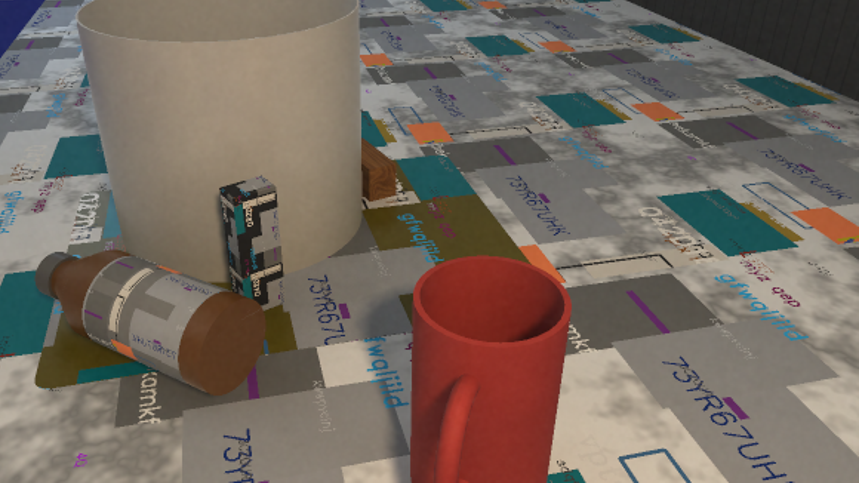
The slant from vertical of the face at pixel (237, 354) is 0°.
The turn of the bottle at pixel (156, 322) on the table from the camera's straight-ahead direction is 64°.
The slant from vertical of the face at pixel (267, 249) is 0°.
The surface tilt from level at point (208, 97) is 90°.
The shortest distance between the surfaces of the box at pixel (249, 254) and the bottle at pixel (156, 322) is 2.5 centimetres.
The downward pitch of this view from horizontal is 31°.
